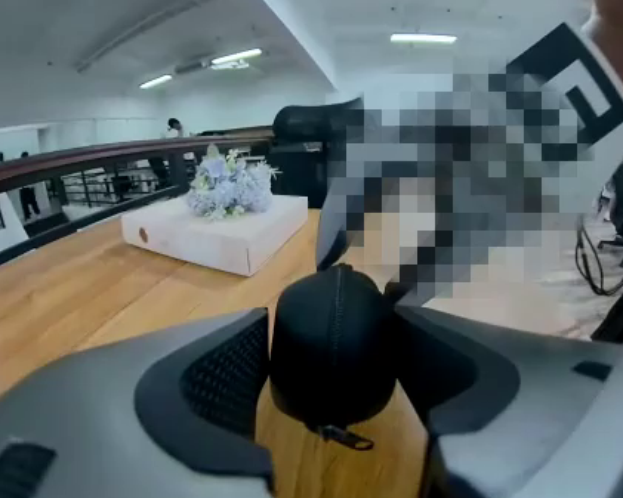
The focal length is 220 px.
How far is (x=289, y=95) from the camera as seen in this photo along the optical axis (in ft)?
13.320

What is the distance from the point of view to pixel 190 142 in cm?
94.1

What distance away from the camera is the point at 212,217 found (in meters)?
0.336

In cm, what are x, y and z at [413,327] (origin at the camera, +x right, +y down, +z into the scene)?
(4.5, 3.7, 9.6)

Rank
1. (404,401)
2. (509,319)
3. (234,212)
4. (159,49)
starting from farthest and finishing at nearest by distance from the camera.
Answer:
(159,49), (234,212), (509,319), (404,401)

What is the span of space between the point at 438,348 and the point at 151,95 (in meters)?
7.269

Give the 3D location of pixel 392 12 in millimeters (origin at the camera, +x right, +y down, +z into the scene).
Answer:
(1385, -4067, 2387)

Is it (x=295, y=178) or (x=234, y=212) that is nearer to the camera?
(x=234, y=212)

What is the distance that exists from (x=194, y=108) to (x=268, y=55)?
7.376ft

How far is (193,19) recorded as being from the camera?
2.236 metres

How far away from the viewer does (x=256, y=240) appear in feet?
1.028

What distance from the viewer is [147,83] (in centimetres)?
398.2

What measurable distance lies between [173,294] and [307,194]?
1.982 ft

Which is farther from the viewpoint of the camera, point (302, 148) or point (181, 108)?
point (181, 108)

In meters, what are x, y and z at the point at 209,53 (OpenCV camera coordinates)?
(-2.339, -4.052, 3.477)

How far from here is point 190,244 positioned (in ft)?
1.089

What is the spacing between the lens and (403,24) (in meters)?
2.659

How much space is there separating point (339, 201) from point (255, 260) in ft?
0.681

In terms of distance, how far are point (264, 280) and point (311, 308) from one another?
21.5 cm

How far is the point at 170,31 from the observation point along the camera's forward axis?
2458 millimetres

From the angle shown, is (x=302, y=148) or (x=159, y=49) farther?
(x=159, y=49)

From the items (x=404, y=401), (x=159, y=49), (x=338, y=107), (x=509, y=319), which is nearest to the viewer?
(x=404, y=401)

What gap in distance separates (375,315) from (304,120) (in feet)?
2.527
